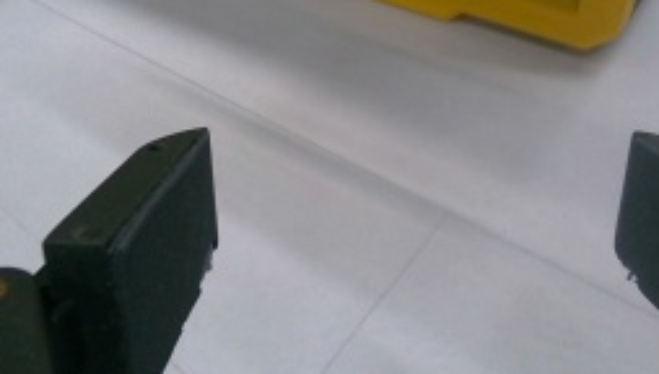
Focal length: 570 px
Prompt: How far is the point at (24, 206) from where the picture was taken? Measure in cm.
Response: ~23.2 cm

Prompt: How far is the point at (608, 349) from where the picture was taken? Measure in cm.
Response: ~16.2 cm

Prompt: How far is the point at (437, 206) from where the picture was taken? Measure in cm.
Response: ~20.1 cm

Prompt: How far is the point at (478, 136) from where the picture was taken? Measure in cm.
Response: ~22.0 cm

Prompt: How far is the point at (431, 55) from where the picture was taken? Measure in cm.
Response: ~25.4 cm

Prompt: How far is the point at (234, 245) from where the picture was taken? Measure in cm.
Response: ~20.5 cm

